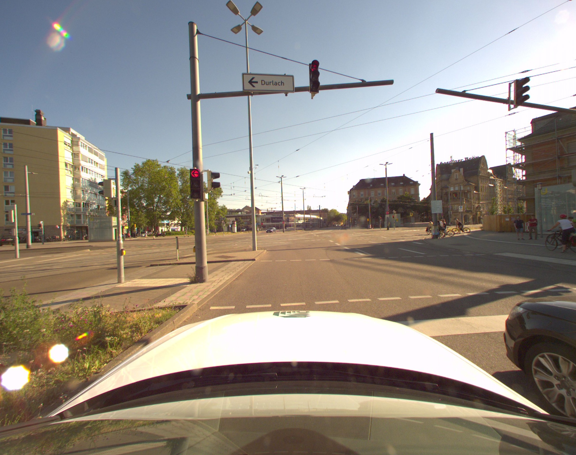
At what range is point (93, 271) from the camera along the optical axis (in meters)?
9.13

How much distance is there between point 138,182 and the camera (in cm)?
5610

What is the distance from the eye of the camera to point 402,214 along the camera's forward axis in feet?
255

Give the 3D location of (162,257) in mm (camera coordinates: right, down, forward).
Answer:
(-7094, 1677, 12628)

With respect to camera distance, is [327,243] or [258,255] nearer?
[258,255]

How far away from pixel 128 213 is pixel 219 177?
55.9 metres

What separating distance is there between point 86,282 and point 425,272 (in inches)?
434

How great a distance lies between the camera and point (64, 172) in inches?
1849

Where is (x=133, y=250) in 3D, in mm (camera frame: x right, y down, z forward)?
(-13146, 1882, 18981)

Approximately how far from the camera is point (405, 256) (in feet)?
37.0

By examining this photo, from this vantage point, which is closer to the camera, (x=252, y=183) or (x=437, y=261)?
(x=437, y=261)

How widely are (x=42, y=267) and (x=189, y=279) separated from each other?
9.75 m

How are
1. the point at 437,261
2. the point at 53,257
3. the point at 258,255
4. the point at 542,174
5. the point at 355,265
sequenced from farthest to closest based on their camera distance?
1. the point at 542,174
2. the point at 53,257
3. the point at 258,255
4. the point at 437,261
5. the point at 355,265

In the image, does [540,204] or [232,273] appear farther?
[540,204]

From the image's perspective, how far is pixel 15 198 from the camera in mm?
43206

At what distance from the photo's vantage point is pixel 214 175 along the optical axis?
251 inches

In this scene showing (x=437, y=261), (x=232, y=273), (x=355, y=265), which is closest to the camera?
(x=232, y=273)

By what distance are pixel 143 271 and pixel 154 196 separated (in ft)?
186

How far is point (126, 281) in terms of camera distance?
713cm

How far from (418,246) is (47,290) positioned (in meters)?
19.2

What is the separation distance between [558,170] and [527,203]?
4.10m

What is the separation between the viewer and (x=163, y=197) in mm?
56046

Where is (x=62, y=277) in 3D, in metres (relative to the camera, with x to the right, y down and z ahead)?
(-8.13, 1.78, 8.07)
